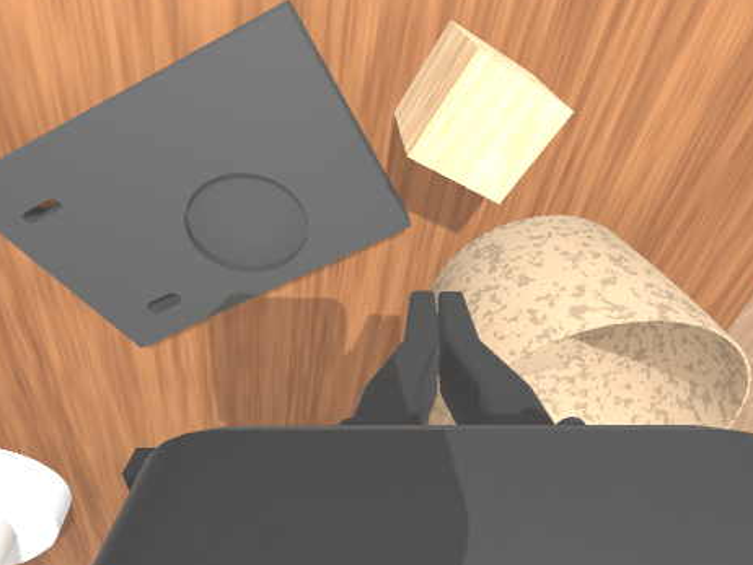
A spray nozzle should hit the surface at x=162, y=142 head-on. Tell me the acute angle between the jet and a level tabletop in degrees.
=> 90
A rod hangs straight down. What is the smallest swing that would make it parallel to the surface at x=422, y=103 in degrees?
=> 0
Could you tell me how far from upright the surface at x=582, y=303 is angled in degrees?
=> 4
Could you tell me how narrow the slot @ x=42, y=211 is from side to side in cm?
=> 0.4
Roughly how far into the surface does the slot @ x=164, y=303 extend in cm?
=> 0.7
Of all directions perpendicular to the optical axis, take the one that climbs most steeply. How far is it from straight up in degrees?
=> 49
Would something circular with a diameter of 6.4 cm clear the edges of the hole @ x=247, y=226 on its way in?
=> No.
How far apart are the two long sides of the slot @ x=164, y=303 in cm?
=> 0.6
